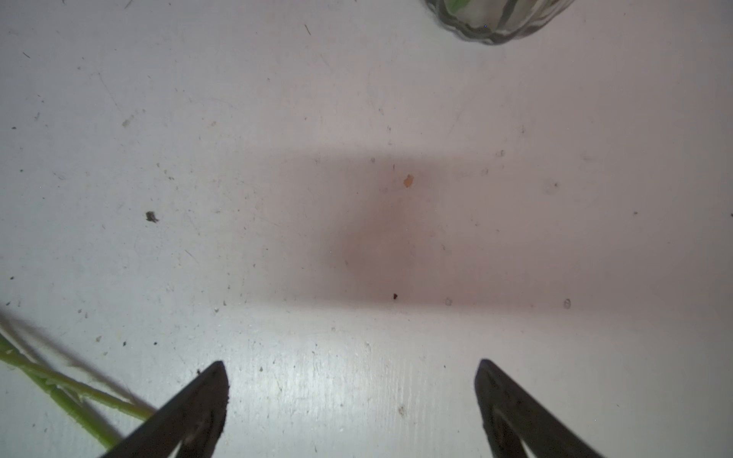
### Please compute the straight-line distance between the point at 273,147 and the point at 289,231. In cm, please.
5.3 cm

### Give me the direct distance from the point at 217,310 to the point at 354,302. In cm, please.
8.7 cm

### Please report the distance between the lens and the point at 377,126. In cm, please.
16.9 cm

